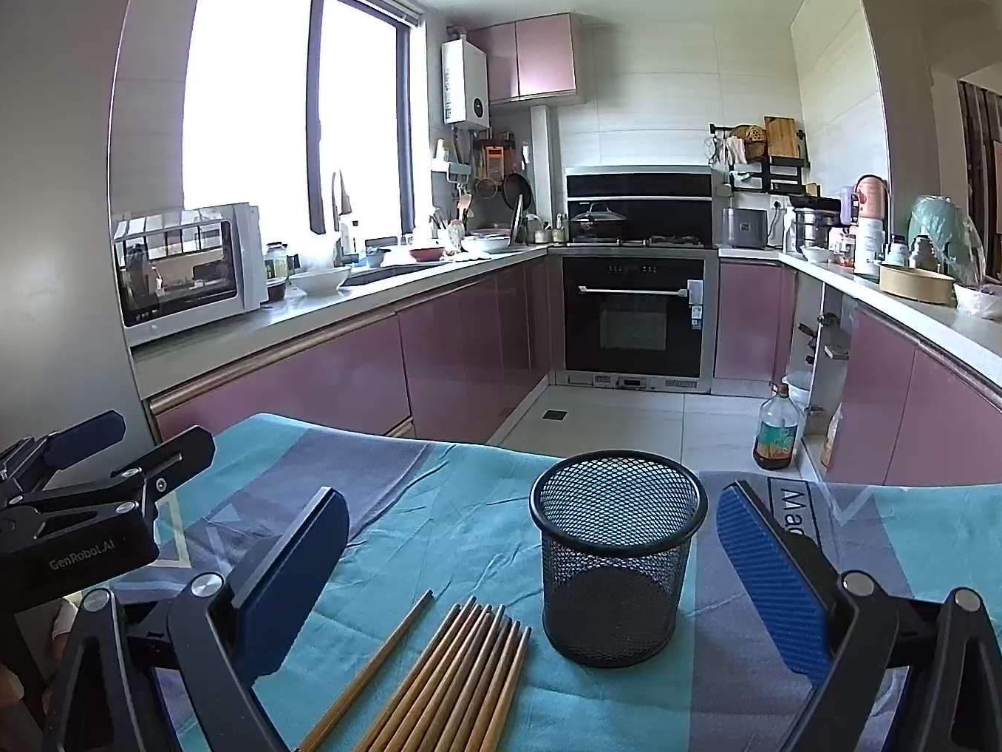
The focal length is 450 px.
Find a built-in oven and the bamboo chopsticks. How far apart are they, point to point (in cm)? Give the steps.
Built-in oven: pixel (635, 316), depth ≈ 236.3 cm
Bamboo chopsticks: pixel (447, 704), depth ≈ 18.7 cm
Gap across the image ≈ 74.5 cm
Depth gap = 236.3 - 18.7 = 217.6 cm
Distance = √(gap across the image² + depth gap²) = √(74.5² + 217.6²) = 230.0 cm
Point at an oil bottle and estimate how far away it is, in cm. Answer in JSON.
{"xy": [777, 434], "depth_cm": 156.6}
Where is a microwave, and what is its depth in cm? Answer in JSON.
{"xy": [188, 271], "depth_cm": 71.9}
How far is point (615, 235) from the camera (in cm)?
245.7
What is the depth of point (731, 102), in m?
2.249
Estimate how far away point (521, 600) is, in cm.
26.9
